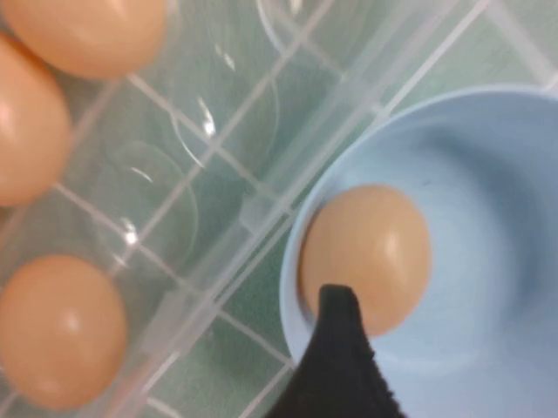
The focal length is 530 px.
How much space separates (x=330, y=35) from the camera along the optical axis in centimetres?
20.7

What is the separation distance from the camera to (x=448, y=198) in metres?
0.210

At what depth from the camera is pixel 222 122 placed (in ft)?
0.695

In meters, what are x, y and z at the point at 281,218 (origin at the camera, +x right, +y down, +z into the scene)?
(0.000, 0.002, 0.222)

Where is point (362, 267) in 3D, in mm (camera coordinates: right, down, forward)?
(27, 18, 174)

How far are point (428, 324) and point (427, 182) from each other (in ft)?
0.194

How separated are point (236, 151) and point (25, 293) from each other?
92mm

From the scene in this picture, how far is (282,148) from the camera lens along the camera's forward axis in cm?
21.8

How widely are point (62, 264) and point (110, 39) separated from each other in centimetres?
8.0

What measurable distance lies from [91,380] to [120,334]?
0.062ft

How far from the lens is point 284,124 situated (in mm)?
216

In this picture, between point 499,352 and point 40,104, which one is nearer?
point 40,104

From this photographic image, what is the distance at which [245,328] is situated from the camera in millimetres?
229

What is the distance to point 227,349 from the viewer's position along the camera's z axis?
23.1cm

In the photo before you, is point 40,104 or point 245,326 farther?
point 245,326

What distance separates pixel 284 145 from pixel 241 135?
0.71 inches

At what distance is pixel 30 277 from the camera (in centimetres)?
18.1

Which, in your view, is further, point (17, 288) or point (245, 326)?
point (245, 326)

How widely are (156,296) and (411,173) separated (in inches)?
4.68

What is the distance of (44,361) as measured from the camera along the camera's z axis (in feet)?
0.586

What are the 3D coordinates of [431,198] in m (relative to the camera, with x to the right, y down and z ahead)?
(0.059, -0.006, 0.210)
